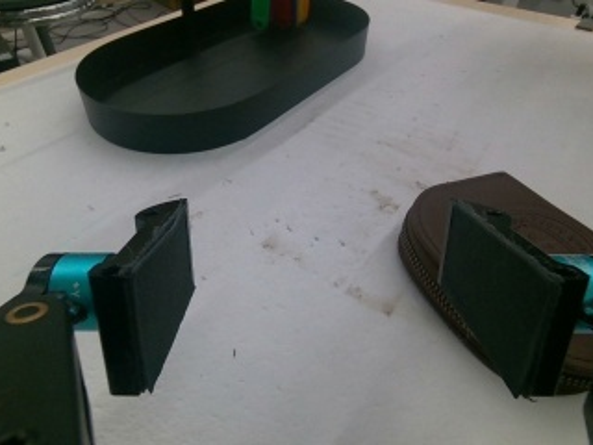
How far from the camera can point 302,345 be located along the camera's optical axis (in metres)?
0.17

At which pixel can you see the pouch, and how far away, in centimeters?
[529, 223], 19.5 centimeters

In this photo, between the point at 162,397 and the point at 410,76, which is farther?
the point at 410,76

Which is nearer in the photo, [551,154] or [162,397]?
[162,397]

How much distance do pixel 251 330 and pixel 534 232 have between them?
139mm

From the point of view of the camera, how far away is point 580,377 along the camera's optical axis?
15.7 centimetres

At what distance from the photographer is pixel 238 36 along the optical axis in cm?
42.3

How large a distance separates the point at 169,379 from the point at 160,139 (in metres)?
0.16

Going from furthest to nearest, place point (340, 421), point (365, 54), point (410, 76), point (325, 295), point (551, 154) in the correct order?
point (365, 54) → point (410, 76) → point (551, 154) → point (325, 295) → point (340, 421)

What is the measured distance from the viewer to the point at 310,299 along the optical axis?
0.19 meters

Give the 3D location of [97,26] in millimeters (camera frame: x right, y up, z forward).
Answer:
(-1095, 1074, 2153)

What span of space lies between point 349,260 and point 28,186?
7.90 inches

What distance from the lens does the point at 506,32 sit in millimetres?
461

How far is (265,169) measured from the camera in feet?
0.86

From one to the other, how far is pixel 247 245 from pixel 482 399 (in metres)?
0.13

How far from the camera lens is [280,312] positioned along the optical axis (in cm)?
18.7

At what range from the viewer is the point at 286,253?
21.2cm

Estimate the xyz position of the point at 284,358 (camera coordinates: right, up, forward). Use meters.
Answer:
(-0.005, -0.058, 0.170)
